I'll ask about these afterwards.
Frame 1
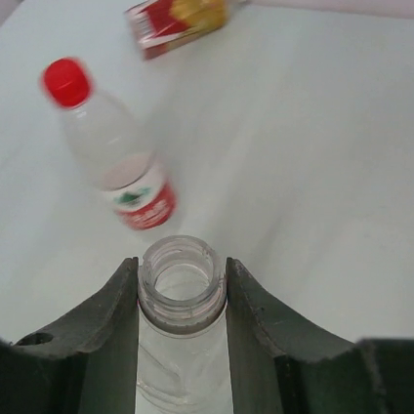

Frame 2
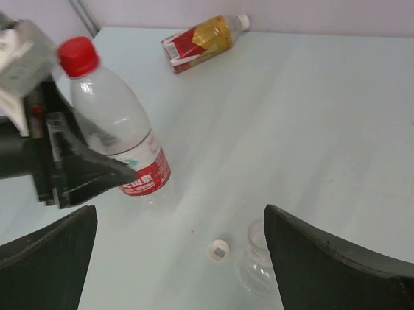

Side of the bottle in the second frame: left.
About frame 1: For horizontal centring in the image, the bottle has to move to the right.
